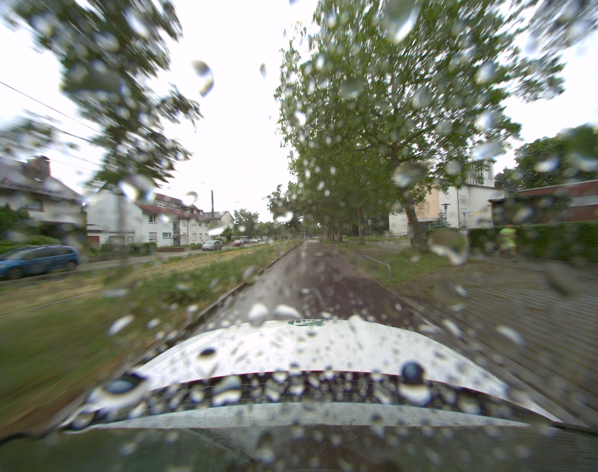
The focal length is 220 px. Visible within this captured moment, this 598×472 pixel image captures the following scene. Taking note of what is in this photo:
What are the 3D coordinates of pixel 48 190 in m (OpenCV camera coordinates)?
(-24.52, -4.21, 21.54)

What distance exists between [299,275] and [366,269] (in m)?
2.93

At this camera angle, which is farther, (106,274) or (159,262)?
(159,262)

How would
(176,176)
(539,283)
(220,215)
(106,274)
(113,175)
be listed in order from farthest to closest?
(220,215) → (106,274) → (539,283) → (176,176) → (113,175)

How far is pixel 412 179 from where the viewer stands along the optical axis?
630 inches

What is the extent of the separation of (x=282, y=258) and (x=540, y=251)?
12.8 m

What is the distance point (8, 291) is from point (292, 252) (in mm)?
16506

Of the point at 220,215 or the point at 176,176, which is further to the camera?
the point at 220,215

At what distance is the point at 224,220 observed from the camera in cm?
7827

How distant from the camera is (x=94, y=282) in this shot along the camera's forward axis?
9.24 m

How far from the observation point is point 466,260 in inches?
388

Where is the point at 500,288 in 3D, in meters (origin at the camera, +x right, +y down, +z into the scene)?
(4.80, 1.30, 5.46)

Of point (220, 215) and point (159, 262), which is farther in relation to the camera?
point (220, 215)

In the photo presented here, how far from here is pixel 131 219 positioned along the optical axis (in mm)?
33046

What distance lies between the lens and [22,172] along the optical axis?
2193 cm

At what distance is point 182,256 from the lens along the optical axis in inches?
750

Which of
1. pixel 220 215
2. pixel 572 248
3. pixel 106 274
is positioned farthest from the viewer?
pixel 220 215

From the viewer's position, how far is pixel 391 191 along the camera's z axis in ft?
64.2

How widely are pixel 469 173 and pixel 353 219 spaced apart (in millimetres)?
34751

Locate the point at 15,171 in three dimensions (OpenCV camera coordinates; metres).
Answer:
(-27.51, -5.97, 21.36)

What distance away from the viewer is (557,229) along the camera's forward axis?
8530mm

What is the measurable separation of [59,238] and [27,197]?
14.0ft

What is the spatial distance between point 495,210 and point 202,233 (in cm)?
5093
